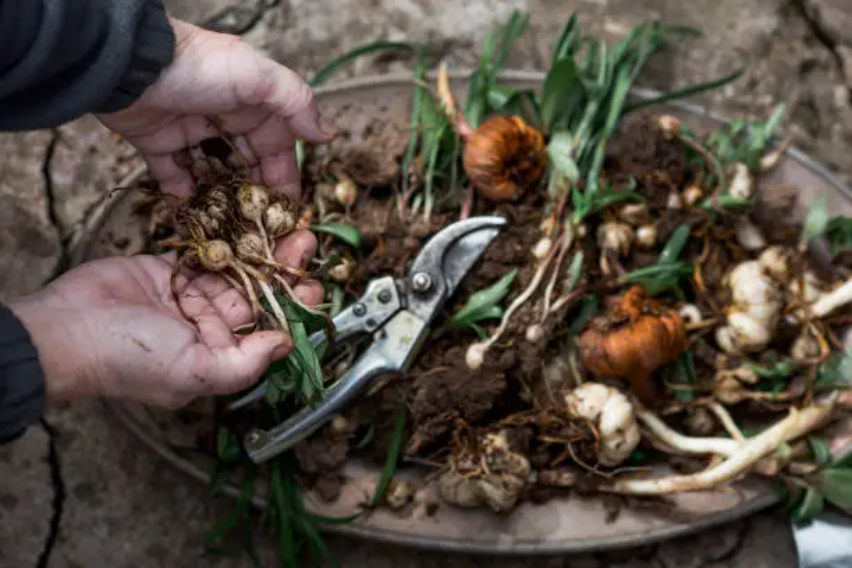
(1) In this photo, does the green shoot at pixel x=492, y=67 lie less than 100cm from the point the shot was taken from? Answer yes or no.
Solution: yes
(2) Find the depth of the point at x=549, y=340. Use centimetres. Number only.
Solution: 76.7
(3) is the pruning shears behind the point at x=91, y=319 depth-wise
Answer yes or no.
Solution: yes
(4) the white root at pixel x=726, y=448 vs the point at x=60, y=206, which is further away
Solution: point at x=60, y=206
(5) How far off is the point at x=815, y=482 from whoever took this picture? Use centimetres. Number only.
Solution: 76.4
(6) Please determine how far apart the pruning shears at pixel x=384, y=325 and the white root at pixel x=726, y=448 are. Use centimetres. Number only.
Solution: 21.3
